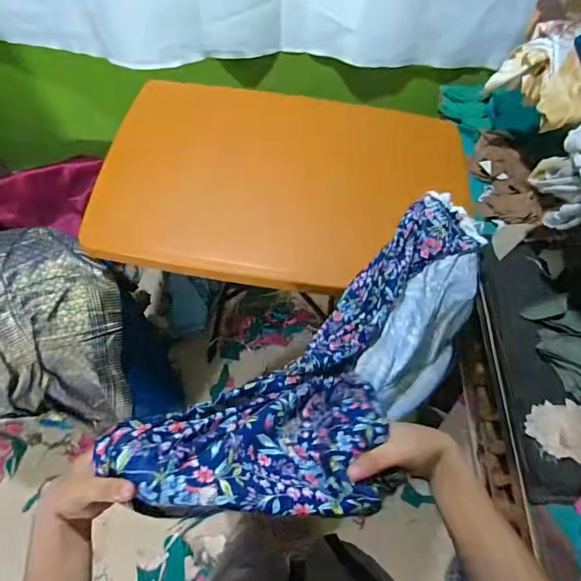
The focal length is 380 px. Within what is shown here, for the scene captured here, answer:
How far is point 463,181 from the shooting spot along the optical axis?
2.724ft

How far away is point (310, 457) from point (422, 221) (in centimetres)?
49.7

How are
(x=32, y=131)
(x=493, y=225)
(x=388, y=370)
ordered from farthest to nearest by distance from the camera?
(x=32, y=131), (x=493, y=225), (x=388, y=370)

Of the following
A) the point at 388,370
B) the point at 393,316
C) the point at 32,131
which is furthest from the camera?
the point at 32,131

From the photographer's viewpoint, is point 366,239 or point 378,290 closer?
point 378,290

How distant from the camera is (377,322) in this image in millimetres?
622

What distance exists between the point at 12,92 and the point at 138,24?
760mm

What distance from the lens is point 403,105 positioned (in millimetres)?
1281

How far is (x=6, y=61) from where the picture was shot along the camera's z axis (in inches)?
53.73

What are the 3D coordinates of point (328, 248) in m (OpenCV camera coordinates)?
(0.085, -0.093, 0.860)

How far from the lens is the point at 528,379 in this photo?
0.72 m

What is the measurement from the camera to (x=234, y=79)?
119.8 cm

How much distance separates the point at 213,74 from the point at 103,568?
57.70 inches

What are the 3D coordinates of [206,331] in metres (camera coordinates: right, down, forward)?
(-0.302, 0.148, 1.377)

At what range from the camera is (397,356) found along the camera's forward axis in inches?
22.05

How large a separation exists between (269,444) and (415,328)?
0.32m

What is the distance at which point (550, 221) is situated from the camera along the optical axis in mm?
693

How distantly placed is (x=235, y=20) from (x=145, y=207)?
0.66 m

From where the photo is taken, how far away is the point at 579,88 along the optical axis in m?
0.66

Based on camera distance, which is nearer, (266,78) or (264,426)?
(264,426)

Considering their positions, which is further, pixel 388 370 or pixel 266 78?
pixel 266 78

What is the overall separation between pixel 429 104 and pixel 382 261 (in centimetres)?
82.2

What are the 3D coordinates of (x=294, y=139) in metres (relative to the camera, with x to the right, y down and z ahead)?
(0.009, -0.316, 0.807)
